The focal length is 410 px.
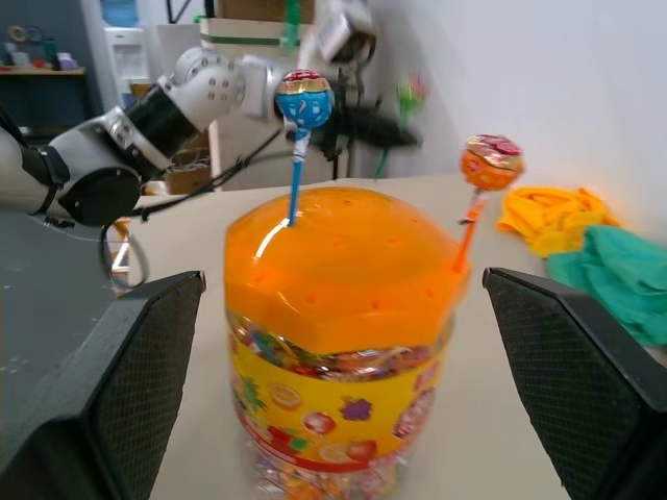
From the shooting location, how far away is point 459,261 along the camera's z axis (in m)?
0.215

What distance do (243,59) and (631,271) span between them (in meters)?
0.491

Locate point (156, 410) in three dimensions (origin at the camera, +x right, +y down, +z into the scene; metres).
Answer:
(-0.030, 0.029, 0.072)

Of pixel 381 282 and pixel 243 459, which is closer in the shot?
pixel 381 282

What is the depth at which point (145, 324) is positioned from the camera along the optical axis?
70 mm

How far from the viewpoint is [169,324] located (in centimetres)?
8.0

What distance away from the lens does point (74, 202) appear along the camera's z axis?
327 millimetres

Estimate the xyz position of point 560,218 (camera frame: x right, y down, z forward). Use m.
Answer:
(0.381, -0.048, 0.660)

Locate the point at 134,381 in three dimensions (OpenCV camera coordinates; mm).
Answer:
(-30, 21, 65)

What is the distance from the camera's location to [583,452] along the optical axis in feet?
0.216

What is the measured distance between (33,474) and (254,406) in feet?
0.641

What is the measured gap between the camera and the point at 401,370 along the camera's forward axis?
205 mm

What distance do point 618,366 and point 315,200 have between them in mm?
193

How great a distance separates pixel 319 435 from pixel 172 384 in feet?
0.541

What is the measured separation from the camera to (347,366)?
198 mm

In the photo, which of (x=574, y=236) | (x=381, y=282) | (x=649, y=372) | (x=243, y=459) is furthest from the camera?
(x=574, y=236)

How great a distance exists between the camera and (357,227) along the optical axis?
21.4cm

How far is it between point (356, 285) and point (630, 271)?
44.7 cm

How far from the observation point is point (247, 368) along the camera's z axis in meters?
0.224

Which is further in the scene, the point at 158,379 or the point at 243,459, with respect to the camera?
the point at 243,459

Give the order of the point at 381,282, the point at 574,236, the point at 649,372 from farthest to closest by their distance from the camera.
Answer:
the point at 574,236 → the point at 381,282 → the point at 649,372

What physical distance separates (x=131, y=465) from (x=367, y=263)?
14.4cm

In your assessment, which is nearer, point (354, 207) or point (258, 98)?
point (354, 207)
